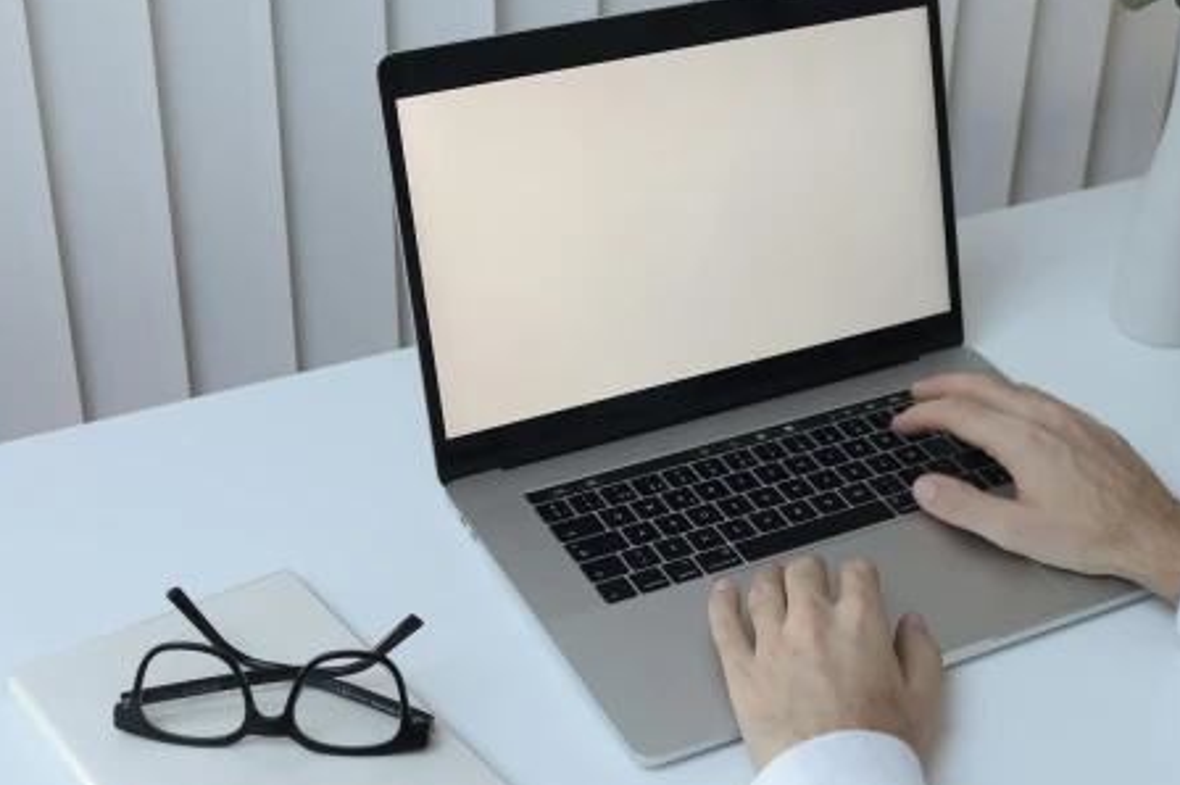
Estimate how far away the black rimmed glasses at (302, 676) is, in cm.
85.0
